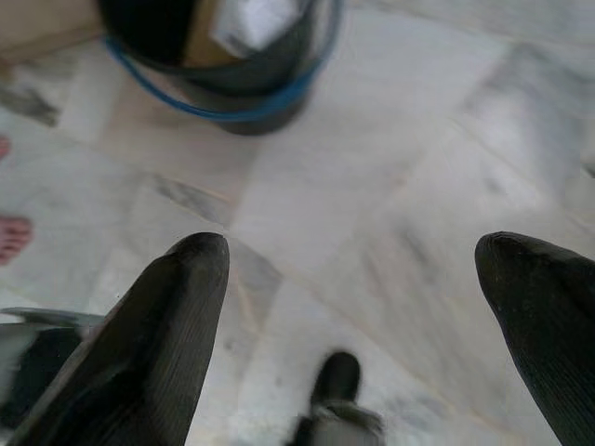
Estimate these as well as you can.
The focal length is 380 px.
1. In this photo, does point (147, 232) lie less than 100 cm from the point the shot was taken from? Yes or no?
yes
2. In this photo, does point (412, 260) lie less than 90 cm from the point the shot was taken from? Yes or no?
yes
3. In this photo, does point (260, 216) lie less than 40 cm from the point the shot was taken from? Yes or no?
no
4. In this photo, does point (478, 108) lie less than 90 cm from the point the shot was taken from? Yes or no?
yes
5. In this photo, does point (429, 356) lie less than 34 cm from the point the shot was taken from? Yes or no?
no
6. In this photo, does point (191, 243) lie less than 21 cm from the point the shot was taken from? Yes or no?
yes
